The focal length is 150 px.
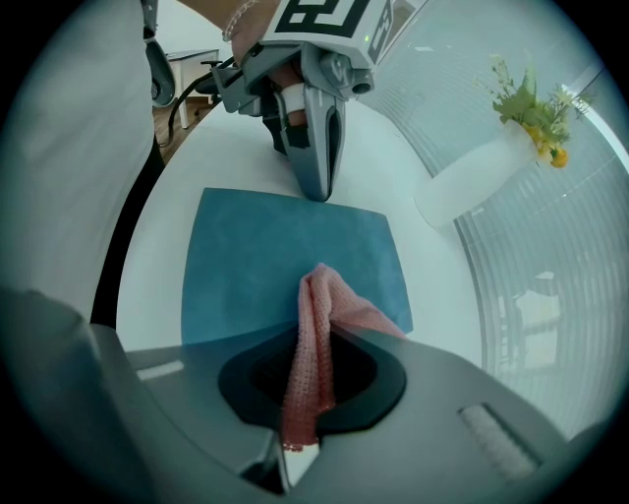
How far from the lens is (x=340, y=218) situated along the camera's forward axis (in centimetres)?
16.2

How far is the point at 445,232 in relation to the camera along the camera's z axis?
294 mm

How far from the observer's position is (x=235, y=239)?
113mm

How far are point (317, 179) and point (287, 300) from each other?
11.1 cm

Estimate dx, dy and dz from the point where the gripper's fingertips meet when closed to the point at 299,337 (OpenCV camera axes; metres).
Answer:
(-0.005, 0.008, -0.013)

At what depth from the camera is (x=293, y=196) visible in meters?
0.160

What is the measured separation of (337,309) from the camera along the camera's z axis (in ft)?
0.367

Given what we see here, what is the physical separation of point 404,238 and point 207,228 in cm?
24.8

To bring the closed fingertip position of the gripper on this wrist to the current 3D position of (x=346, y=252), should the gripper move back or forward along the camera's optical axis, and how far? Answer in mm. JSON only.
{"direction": "forward", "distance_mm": 41}

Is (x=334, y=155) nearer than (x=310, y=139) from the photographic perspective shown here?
No

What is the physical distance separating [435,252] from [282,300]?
287 millimetres

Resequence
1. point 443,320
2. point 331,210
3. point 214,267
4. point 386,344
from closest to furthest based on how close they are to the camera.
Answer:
point 386,344
point 214,267
point 331,210
point 443,320

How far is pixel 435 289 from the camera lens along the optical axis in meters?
0.200

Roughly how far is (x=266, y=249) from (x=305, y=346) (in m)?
0.079

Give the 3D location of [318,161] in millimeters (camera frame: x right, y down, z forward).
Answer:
(2, -77, 120)

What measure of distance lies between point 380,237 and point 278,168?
152 millimetres

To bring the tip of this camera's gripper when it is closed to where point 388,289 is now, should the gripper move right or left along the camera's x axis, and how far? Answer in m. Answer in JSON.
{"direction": "right", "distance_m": 0.085}

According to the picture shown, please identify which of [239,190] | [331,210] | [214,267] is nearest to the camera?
[214,267]

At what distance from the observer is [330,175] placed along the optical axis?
148 millimetres

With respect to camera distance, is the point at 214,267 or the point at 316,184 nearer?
the point at 214,267

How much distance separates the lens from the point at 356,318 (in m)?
0.111

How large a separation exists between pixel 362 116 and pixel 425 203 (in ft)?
1.274

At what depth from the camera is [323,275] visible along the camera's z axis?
0.117 metres

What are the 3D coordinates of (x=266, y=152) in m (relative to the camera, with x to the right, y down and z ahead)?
(-0.066, -0.129, 0.172)

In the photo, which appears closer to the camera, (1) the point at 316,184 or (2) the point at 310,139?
(2) the point at 310,139

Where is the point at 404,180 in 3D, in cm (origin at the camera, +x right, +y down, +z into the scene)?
(20.1, -15.6, 29.4)

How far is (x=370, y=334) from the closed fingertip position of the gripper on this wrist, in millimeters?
47
